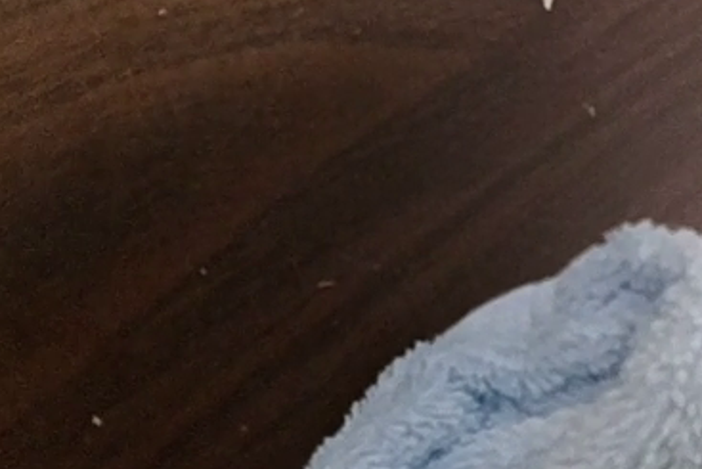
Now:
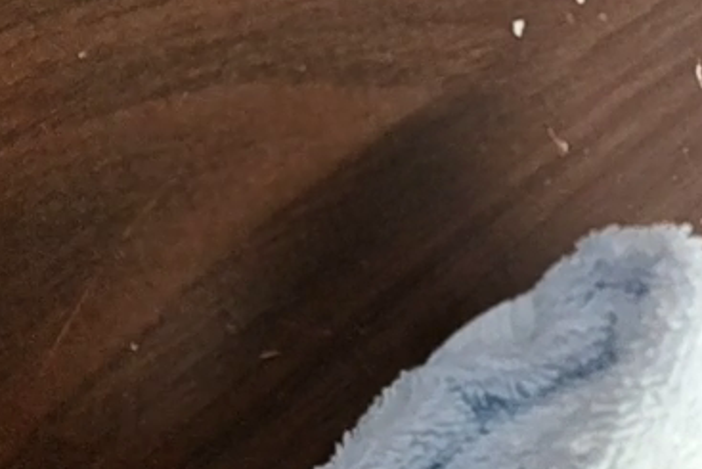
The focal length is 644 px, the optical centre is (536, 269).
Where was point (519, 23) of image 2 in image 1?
out of view
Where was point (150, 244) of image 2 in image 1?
[220, 179]
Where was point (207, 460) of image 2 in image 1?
[265, 380]
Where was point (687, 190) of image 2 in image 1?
out of view
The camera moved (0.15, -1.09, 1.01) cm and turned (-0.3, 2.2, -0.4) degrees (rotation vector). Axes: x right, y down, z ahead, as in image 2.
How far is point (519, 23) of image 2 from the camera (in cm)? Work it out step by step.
In image 1: out of view, so can't triangulate
Depth ~ 12.2 cm
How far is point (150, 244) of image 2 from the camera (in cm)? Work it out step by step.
In image 1: (220, 179)
Lens distortion: too large to triangulate
Depth ~ 7.6 cm
